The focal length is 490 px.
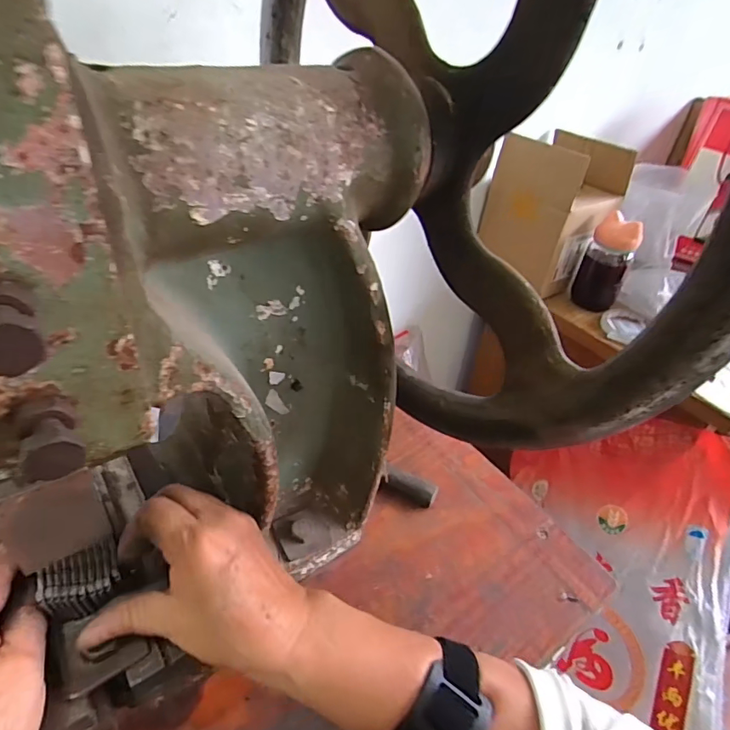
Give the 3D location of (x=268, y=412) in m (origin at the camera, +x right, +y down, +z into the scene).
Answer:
(-0.071, 0.035, 0.360)

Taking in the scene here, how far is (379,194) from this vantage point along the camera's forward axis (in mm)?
270

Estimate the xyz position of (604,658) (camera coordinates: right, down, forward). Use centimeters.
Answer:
(35.3, 43.4, 72.3)

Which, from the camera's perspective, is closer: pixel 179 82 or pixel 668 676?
pixel 179 82

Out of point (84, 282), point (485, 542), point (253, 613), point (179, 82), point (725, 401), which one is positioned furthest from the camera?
point (725, 401)

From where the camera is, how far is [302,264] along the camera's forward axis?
0.303 meters

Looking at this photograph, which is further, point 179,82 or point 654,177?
point 654,177

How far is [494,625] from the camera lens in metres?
0.395

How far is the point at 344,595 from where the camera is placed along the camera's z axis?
401 mm

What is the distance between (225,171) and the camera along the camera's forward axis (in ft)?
0.685

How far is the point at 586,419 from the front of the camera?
26.6 centimetres

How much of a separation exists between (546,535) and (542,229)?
48.7 cm

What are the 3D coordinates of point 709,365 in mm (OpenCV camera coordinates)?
(148, 0, 211)

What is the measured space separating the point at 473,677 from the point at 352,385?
0.206 meters

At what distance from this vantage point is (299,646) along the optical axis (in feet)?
0.819

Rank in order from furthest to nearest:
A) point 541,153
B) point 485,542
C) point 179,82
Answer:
point 541,153 → point 485,542 → point 179,82

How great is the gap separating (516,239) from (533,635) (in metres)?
0.597

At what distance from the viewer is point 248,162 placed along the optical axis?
0.213 meters

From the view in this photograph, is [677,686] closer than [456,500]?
No

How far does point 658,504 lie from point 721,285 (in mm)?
667

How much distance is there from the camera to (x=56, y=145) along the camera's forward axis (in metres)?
0.130

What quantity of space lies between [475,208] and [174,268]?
2.296 feet

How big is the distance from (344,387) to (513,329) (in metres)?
0.145
